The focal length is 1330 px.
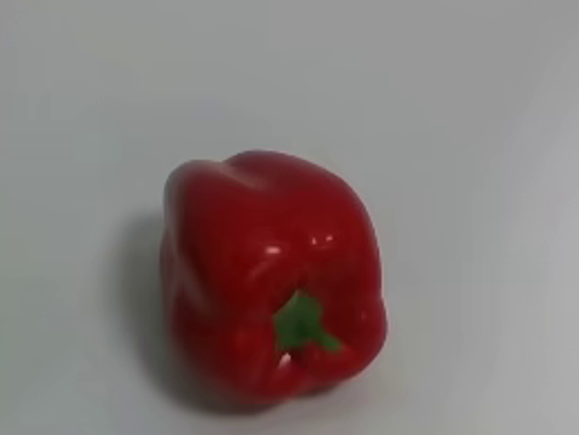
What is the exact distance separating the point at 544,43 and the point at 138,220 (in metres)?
0.202

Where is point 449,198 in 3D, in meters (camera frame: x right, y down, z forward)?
(0.062, -0.007, 0.528)

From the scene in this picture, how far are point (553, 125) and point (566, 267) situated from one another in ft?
0.252

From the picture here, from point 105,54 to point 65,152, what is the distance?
0.060 m

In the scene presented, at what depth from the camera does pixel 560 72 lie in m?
0.582

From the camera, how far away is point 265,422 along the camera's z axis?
452 millimetres

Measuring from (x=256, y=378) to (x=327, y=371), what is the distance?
0.026 m

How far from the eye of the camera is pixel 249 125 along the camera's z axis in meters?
0.550

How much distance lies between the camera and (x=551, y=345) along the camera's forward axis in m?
0.482

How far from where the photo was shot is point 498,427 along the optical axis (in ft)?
1.497

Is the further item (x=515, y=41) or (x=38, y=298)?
(x=515, y=41)

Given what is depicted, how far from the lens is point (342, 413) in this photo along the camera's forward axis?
456 millimetres

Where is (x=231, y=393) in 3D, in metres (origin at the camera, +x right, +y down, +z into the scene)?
(-0.019, 0.059, 0.440)

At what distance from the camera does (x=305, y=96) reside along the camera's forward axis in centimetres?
56.3

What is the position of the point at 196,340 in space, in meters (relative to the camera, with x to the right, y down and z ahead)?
(-0.031, 0.041, 0.439)

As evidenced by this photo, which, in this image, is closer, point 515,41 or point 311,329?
point 311,329

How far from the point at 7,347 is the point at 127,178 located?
0.303ft

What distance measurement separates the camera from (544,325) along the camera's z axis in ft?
1.602

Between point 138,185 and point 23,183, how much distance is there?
45 millimetres

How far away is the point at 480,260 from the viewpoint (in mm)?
507
